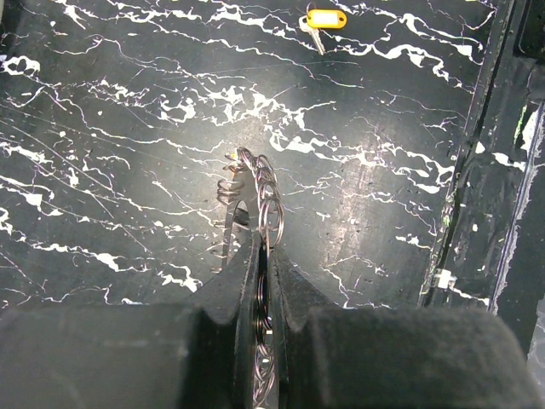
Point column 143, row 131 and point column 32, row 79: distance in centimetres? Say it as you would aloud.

Fifteen centimetres.

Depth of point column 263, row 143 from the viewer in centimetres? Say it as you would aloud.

Thirty-eight centimetres.

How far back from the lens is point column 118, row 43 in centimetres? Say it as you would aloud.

Thirty-nine centimetres.

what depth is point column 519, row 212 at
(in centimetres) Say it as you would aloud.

Thirty-eight centimetres.

